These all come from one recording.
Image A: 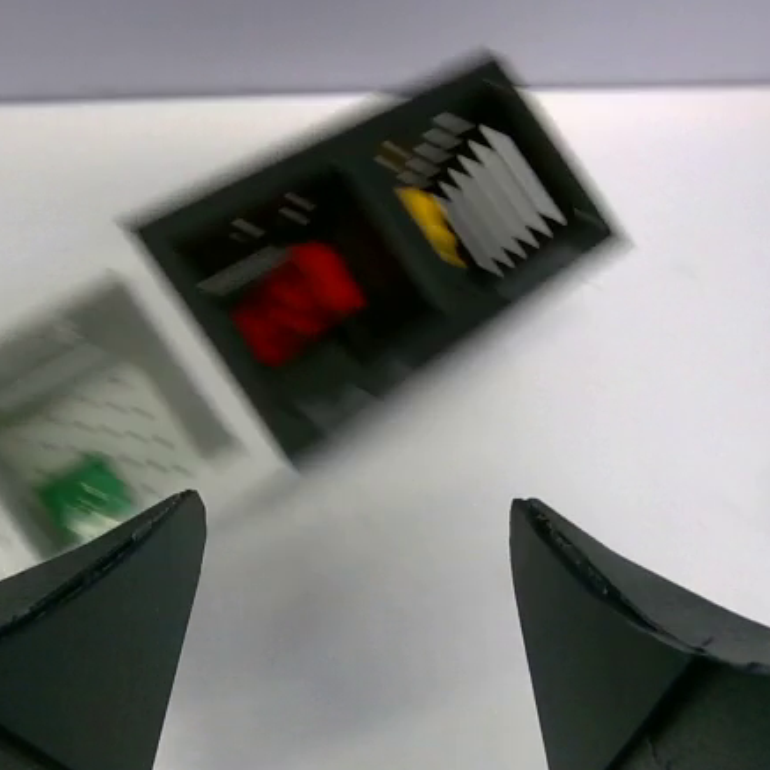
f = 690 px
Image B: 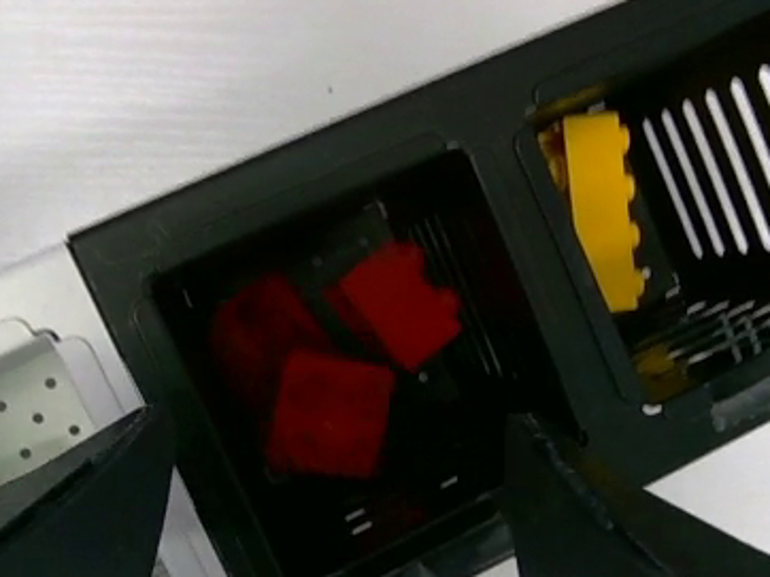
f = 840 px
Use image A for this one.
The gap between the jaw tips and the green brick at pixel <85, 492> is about 8.2in.
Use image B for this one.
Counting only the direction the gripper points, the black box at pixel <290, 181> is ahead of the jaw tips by 2.2in.
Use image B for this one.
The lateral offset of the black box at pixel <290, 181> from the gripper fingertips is 0.5in to the left.
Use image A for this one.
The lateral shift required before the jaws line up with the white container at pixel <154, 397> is 4.3in to the left.
